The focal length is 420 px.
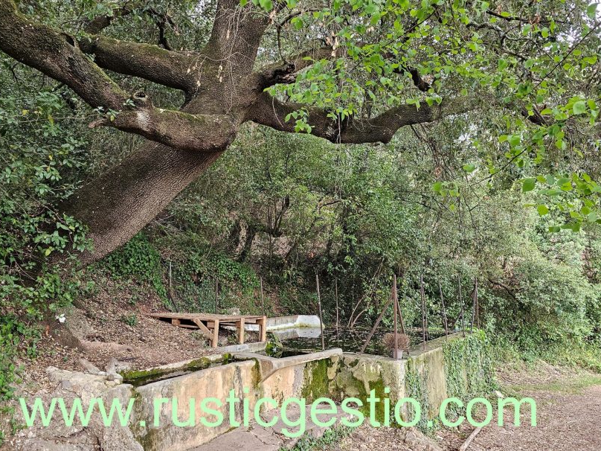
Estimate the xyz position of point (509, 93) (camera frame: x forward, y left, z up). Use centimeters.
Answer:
(429, -206, 130)

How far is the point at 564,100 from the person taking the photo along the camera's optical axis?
15.2ft

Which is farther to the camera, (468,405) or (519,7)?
(468,405)

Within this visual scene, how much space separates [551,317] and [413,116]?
963 cm

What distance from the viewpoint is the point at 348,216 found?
10080 mm

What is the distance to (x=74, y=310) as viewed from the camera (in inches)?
200

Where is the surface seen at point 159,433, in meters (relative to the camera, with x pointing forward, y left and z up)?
(3.92, 1.33, -1.96)

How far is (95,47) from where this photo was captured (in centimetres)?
490

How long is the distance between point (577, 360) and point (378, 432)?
10570mm

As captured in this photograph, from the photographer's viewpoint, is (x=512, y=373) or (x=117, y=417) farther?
(x=512, y=373)

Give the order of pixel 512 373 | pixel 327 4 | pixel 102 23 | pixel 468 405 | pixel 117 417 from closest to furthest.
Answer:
pixel 117 417
pixel 327 4
pixel 102 23
pixel 468 405
pixel 512 373

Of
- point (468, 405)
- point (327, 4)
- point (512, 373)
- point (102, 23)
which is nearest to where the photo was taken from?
point (327, 4)

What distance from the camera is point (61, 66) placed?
12.1ft

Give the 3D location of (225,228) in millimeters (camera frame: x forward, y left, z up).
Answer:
(9061, 1622, -72)

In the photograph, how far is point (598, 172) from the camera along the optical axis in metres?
5.48

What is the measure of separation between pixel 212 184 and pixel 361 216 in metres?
3.52

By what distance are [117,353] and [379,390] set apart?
3722 millimetres

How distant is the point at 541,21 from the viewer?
488cm

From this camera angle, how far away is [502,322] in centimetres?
1312

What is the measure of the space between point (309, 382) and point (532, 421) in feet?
15.1

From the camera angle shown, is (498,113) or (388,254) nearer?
(498,113)

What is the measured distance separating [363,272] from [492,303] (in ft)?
13.4

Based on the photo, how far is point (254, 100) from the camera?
5.56 metres
